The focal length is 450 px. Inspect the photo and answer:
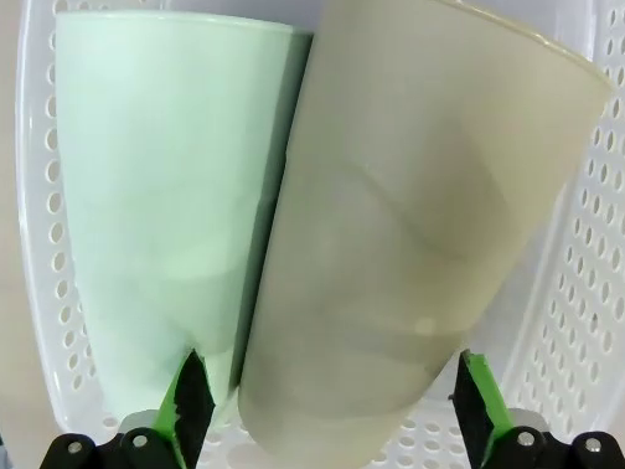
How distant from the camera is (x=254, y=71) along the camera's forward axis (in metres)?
0.107

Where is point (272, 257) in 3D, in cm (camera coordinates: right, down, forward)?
(-1.2, 0.7, 12.9)

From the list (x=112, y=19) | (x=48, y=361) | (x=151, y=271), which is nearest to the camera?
(x=112, y=19)

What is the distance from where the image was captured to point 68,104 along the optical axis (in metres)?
0.097

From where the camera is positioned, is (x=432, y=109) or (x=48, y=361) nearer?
(x=432, y=109)

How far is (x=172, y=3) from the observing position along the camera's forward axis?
0.181 metres

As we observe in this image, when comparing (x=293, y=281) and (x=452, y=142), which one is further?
(x=293, y=281)

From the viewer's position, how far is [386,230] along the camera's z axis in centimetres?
10.4

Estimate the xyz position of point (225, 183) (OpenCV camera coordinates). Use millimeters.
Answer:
(-23, -13, 116)

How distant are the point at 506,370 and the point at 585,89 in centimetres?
15.1

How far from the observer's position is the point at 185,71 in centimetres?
9.6

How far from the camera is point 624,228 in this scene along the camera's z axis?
120 millimetres

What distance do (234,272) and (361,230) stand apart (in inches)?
1.77

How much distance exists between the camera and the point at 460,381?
5.05 inches

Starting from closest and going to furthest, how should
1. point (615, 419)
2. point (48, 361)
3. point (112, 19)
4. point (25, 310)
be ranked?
1. point (112, 19)
2. point (48, 361)
3. point (615, 419)
4. point (25, 310)

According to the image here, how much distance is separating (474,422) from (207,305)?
8.4 centimetres

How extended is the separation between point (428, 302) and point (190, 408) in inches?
2.76

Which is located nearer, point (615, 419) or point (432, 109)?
point (432, 109)

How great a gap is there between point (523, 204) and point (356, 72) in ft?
0.162

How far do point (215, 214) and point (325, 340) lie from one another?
0.046 m

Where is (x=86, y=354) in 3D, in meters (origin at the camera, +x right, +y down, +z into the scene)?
(-0.103, 0.054, 0.183)

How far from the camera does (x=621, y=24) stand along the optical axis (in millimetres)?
123

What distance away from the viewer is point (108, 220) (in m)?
0.109
